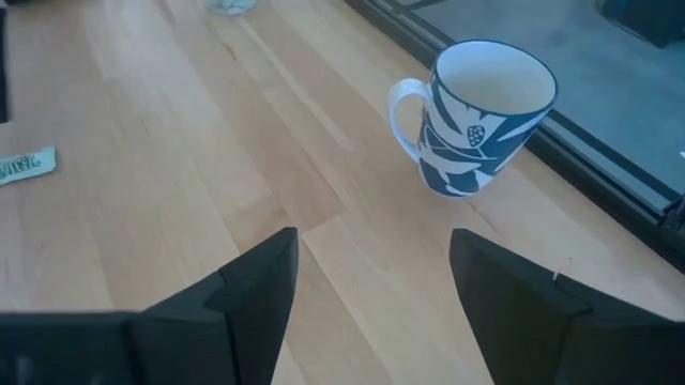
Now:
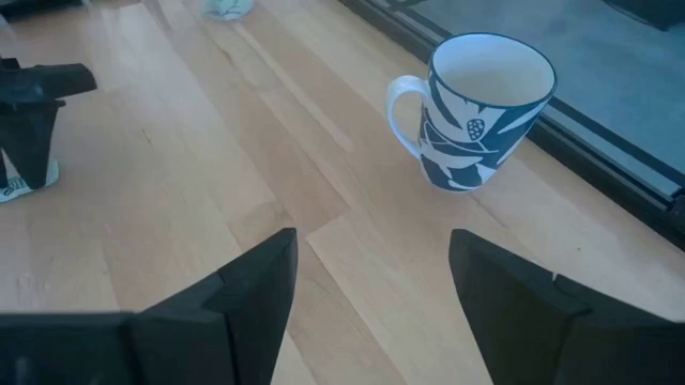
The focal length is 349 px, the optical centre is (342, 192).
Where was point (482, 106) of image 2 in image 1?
[483, 113]
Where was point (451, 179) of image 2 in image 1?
[448, 184]
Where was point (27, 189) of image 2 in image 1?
[19, 176]
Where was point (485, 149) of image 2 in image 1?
[484, 155]
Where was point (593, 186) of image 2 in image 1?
[588, 198]
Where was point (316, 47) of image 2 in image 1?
[319, 46]
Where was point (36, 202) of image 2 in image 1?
[28, 189]
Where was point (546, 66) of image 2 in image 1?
[548, 77]
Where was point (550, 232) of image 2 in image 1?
[544, 241]
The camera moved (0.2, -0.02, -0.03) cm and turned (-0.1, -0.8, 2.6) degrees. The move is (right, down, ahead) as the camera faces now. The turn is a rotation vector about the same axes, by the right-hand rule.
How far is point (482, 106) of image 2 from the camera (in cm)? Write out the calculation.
Match in image 1: (483, 113)
Lens distortion: small
Without the rotation = (483, 113) rotated by (0.1, 0.8, -2.6) degrees = (485, 105)
Parallax in x = 485 − 482 = 3 px, too small to triangulate
Depth by eye ≈ 22.0 cm
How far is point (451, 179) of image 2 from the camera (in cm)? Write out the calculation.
Match in image 1: (448, 184)
Lens distortion: small
Without the rotation = (448, 184) rotated by (0.1, 0.8, -2.6) degrees = (453, 178)
Parallax in x = 453 − 451 = 2 px, too small to triangulate
Depth by eye ≈ 29.3 cm
